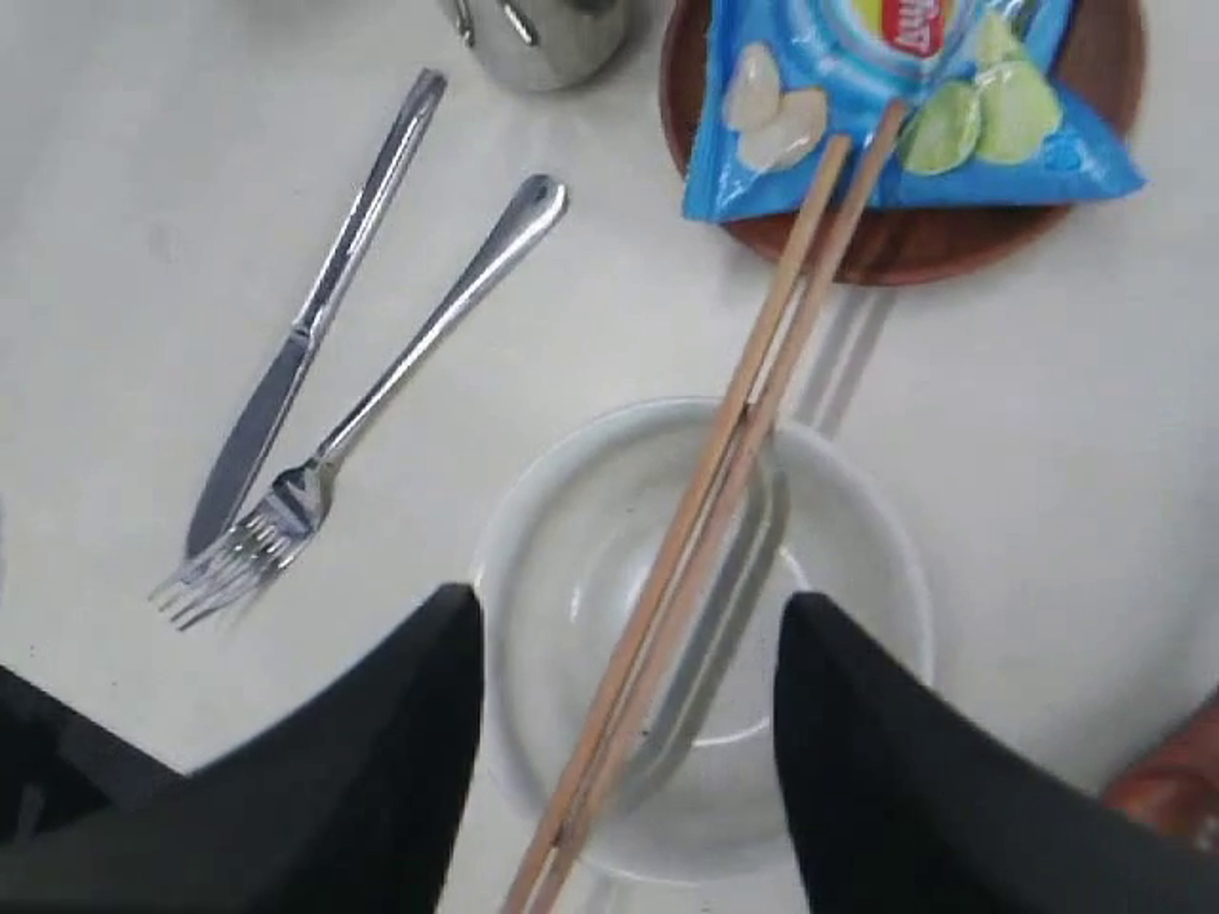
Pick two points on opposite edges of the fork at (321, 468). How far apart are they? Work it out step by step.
Actual size ~ 21.5 cm
Opposite edges: (178, 627), (567, 196)
Size in the image = sqrt((567 - 178)**2 + (627 - 196)**2) = 581 px
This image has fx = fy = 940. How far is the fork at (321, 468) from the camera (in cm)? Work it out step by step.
Distance from the camera = focal length * actual size / size in the image = 940 * 21.5 / 581 = 34.8 cm
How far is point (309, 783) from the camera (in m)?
0.070
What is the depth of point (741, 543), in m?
0.301
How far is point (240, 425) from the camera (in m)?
0.360
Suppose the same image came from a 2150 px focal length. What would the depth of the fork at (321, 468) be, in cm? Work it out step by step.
Distance from the camera = focal length * actual size / size in the image = 2150 * 21.5 / 581 = 79.6 cm
